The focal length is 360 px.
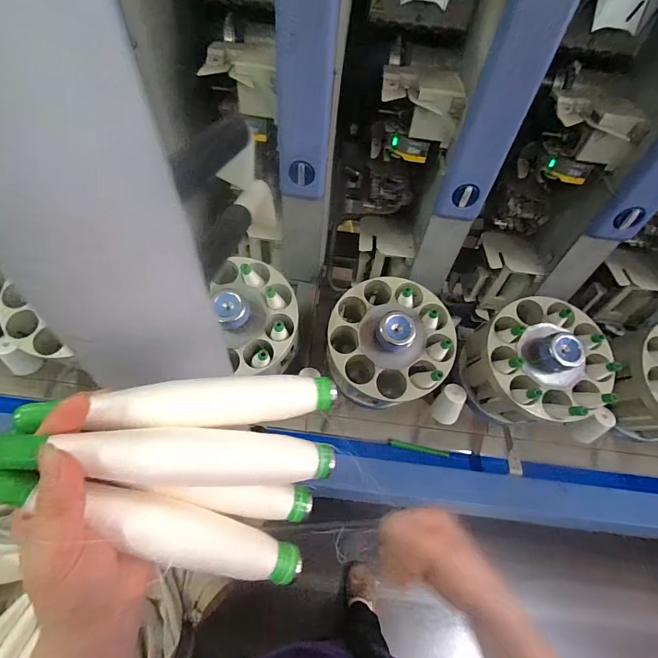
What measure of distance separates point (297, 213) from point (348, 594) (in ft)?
3.535

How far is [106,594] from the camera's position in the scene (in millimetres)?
205

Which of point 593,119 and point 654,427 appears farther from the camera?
point 654,427

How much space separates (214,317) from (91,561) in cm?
23.0

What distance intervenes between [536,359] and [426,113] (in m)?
0.493

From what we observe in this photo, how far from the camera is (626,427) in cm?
88.7

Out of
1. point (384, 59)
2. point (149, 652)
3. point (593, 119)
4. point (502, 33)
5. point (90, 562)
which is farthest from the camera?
point (384, 59)

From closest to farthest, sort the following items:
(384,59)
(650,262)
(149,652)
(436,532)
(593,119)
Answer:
(436,532) → (149,652) → (593,119) → (384,59) → (650,262)

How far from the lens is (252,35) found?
0.646m

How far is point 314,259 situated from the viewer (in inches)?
34.34

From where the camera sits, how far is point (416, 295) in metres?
0.742

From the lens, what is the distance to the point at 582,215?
728mm

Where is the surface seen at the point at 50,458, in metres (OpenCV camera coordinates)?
(-0.151, 0.070, 0.193)

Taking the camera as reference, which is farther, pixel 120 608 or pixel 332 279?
pixel 332 279

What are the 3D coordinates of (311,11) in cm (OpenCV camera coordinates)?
(-2.2, -41.5, 46.6)

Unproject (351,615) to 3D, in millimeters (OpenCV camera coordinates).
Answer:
(64, 830, 1031)

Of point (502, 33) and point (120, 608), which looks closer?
point (120, 608)

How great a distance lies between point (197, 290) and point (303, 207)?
0.477 metres

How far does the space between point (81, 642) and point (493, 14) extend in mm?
769

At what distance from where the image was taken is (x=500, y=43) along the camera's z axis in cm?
47.7

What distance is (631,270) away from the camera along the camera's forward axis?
3.055 feet

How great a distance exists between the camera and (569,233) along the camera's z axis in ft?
2.505

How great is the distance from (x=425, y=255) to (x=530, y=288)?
0.982 ft
